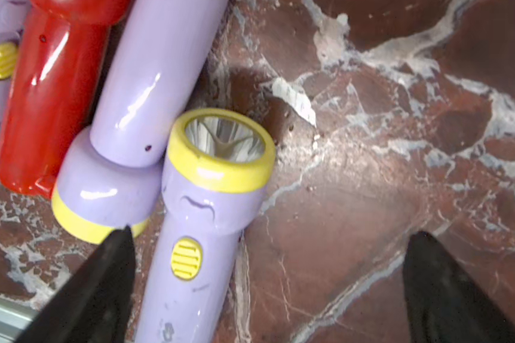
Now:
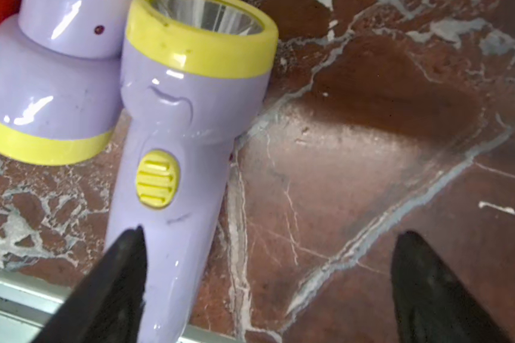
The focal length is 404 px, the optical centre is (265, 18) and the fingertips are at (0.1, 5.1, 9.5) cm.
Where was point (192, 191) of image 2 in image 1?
[212, 268]
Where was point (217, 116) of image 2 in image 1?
[232, 215]
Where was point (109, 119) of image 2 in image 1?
[150, 208]
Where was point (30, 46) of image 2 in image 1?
[98, 160]
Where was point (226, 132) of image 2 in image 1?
[237, 225]
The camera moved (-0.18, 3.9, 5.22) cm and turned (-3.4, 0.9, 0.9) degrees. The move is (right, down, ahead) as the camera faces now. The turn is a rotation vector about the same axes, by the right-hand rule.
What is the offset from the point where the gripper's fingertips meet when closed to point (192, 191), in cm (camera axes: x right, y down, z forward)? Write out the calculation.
In image 1: (212, 268)
Lens distortion: small, but non-square pixels can throw off triangulation
Depth ≈ 12.4 cm
Right of the camera ≈ -2.2 cm
Down from the camera ≈ 5.0 cm
Offset = (right, down, depth) - fingertips = (-2.2, 5.0, 12.4) - (0.1, 5.1, 9.5) = (-2.3, -0.1, 2.9) cm
Between the fingers? no
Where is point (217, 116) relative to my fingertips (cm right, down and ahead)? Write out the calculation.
In image 1: (232, 215)
Lens distortion: small, but non-square pixels can throw off triangulation
Depth ≈ 11.2 cm
Right of the camera ≈ -1.3 cm
Down from the camera ≈ 2.5 cm
Offset = (right, down, depth) - fingertips = (-1.3, 2.5, 11.2) - (0.1, 5.1, 9.5) = (-1.4, -2.6, 1.7) cm
Between the fingers? no
